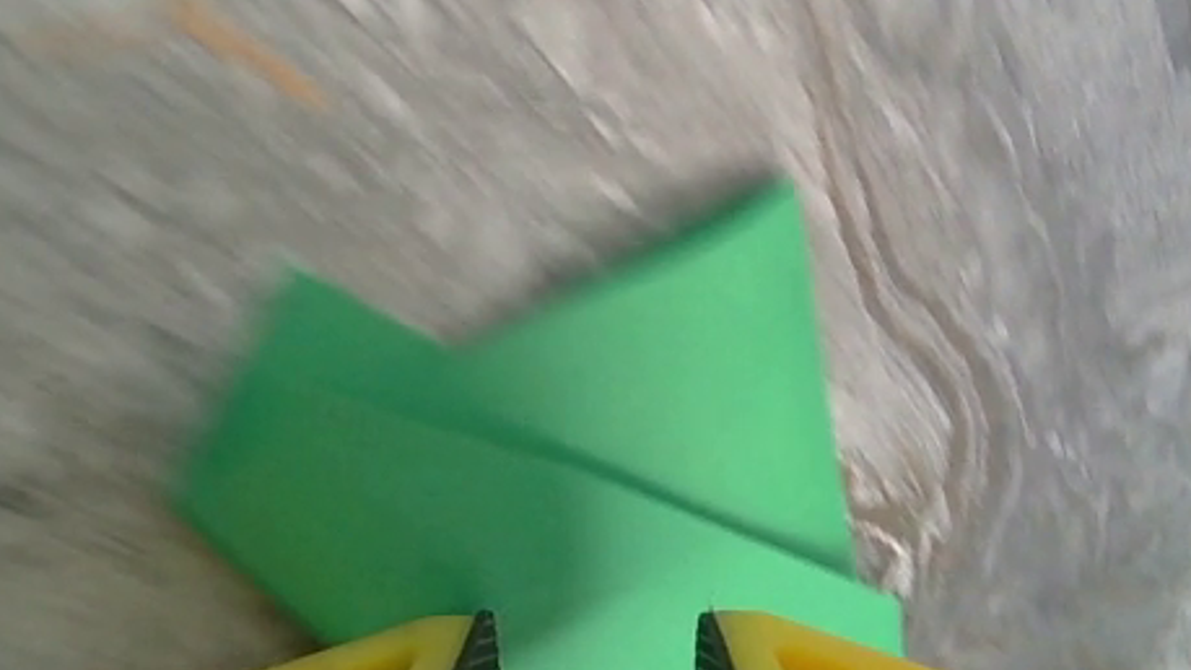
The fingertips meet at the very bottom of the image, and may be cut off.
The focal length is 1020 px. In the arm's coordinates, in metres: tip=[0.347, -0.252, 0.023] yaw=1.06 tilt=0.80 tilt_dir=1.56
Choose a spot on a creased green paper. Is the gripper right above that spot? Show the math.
Creased green paper: at (592, 440)
Going straight down, the gripper lands at: (534, 638)
Gap right in the picture ≈ 0.007 m
Gap up in the picture ≈ 0.019 m
Picture right, in the arm's axes = (cos(yaw), sin(yaw)) = (cos(1.06), sin(1.06)) = (0.489, 0.872)
Picture up, in the arm's axes = (-sin(yaw), cos(yaw)) = (-0.872, 0.489)
Move = gap right × picture right + gap up × picture up = 0.007 × (0.489, 0.872) + 0.019 × (-0.872, 0.489) = (-0.013, 0.015) m
New position = tip + move = (0.347, -0.252) + (-0.013, 0.015) = (0.334, -0.237) m
Length of the move = √((-0.013)² + 0.015²) = 0.01985 m
Lined up (within 0.02 m)? 0.01985 < 0.02, so yes
